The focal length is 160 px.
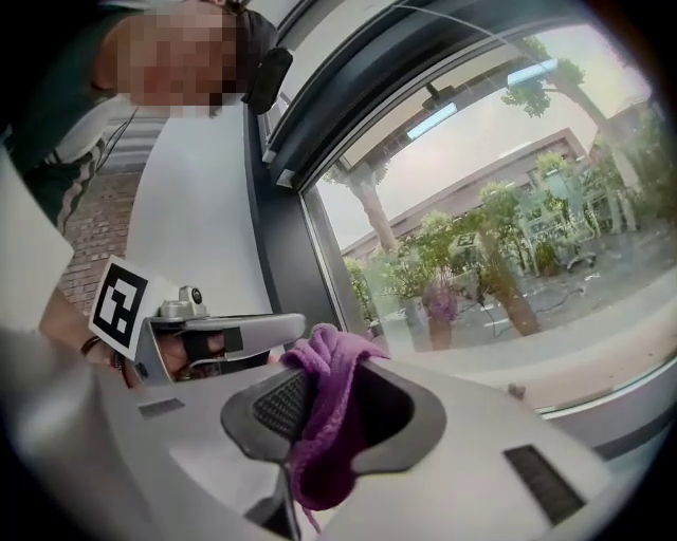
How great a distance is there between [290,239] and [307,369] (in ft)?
0.936

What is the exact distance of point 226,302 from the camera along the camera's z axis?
263mm

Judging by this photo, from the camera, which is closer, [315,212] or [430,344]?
[430,344]

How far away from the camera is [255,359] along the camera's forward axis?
0.138 metres

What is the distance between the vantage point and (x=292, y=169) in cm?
30.4

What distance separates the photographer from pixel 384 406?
67 mm

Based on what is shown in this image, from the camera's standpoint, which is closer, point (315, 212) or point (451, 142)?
point (451, 142)

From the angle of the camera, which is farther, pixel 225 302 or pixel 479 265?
pixel 225 302

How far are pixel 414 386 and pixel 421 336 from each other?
0.246 m

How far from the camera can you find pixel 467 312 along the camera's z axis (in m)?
0.207

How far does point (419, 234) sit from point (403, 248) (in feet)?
0.124

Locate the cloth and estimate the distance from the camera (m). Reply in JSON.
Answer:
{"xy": [326, 408], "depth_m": 0.079}

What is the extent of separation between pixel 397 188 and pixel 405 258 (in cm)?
12.5

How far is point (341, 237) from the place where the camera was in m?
0.355

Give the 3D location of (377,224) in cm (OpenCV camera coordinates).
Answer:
(7.5, -9.6, 29.4)

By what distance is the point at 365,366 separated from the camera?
80 mm

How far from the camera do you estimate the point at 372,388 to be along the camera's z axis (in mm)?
74

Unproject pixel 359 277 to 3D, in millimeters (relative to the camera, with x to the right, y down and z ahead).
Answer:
(46, 6, 343)
